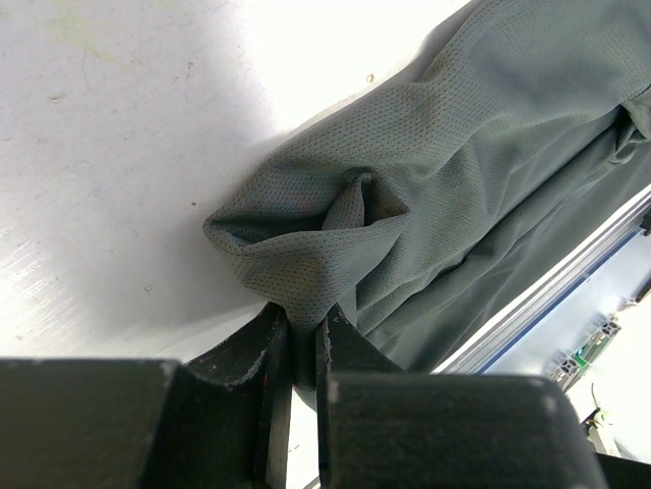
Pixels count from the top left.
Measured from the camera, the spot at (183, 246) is 11 cm away.
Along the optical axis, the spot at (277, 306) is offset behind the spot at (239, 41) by 3 cm.
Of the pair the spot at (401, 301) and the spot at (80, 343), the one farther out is the spot at (401, 301).
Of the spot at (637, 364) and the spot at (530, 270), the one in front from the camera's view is the spot at (530, 270).
